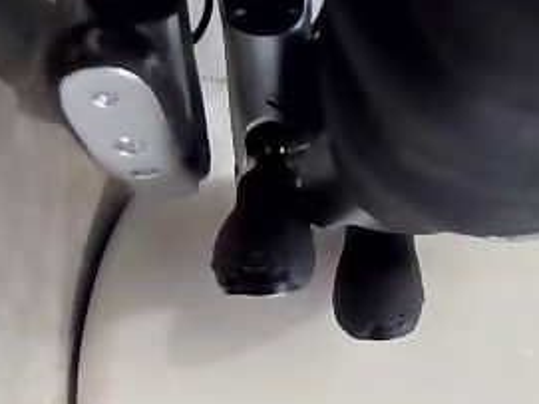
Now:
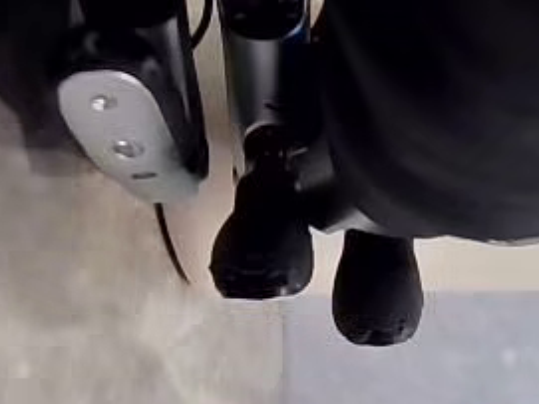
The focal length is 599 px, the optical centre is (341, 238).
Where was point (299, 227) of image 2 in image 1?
on the gripper
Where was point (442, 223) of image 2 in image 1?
on the gripper
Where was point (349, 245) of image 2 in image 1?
on the gripper
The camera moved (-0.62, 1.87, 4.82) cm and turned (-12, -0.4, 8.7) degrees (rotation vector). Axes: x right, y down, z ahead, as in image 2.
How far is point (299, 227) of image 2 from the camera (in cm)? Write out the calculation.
In image 1: it moves with the camera, so can't triangulate
Depth: about 11.1 cm
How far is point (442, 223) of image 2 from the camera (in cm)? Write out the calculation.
In image 1: it moves with the camera, so can't triangulate
Depth: about 8.8 cm
